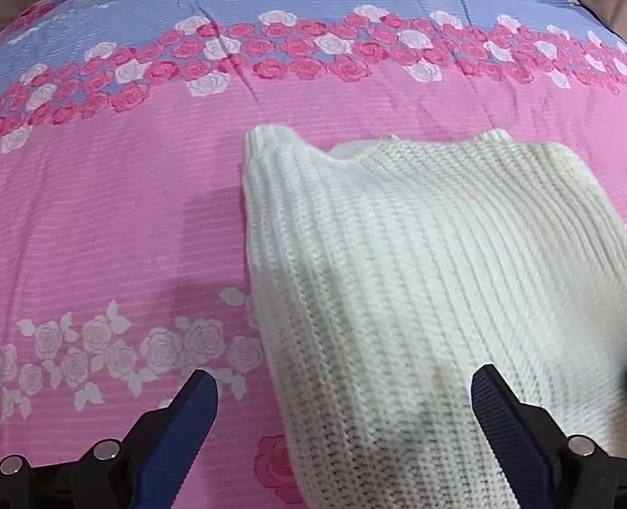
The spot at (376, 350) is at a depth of 13.6 centimeters.
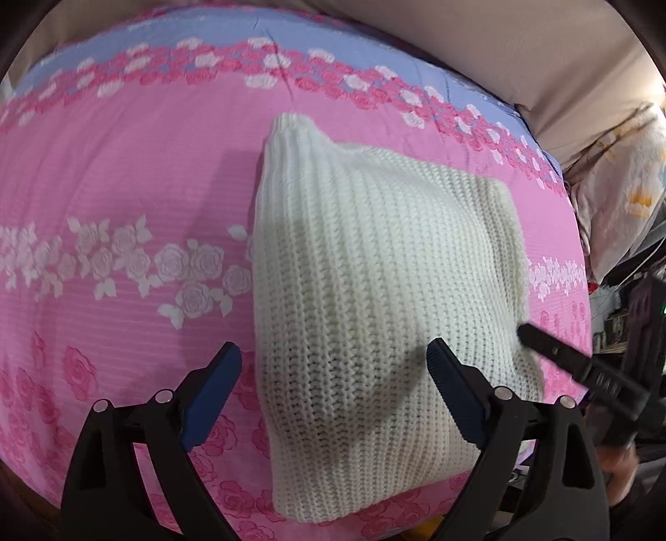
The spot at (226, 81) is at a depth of 20.4 centimeters.
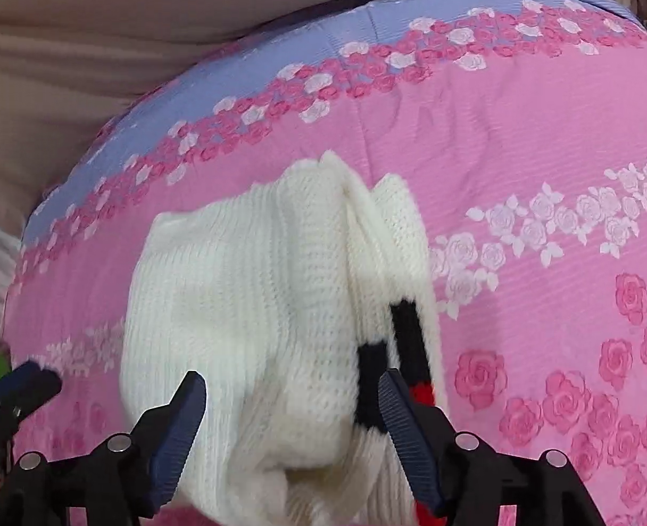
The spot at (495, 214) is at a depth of 22.4 centimeters.
